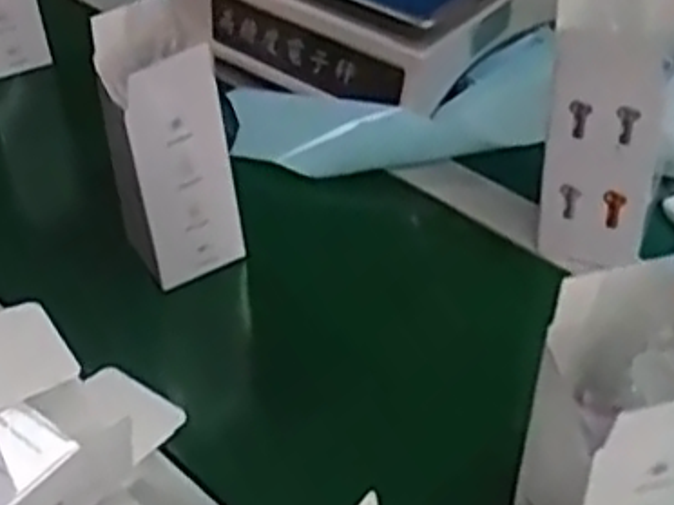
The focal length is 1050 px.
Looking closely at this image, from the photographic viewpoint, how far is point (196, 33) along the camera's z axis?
0.676 meters

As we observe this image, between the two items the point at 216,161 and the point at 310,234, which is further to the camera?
the point at 310,234

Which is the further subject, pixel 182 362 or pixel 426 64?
pixel 182 362

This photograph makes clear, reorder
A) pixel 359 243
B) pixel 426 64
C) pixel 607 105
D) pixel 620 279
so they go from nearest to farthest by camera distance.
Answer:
pixel 620 279 < pixel 607 105 < pixel 426 64 < pixel 359 243

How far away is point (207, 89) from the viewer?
0.683m

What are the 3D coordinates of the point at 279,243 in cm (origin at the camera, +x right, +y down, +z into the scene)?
(-4.9, -0.8, 90.4)

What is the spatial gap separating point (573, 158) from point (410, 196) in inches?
8.28

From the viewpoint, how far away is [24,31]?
0.944 meters

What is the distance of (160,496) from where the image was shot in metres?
0.713

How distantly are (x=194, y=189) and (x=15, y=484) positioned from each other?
0.286 metres

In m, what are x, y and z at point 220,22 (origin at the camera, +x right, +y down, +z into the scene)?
(-0.104, -0.206, 0.927)

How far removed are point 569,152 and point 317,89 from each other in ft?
0.847

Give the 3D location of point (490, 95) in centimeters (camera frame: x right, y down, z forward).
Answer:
(12.8, -13.3, 88.8)

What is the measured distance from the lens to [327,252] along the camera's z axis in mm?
918

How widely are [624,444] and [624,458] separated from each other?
0.013 m

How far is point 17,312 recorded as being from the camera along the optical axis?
0.571 m

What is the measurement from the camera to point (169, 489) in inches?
28.05

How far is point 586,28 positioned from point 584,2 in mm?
16

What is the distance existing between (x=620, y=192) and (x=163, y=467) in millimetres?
359

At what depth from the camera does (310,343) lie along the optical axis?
3.133ft

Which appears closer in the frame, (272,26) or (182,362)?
(272,26)

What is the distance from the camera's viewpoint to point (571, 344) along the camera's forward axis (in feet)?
1.705

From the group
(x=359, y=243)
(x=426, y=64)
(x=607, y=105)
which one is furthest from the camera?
(x=359, y=243)
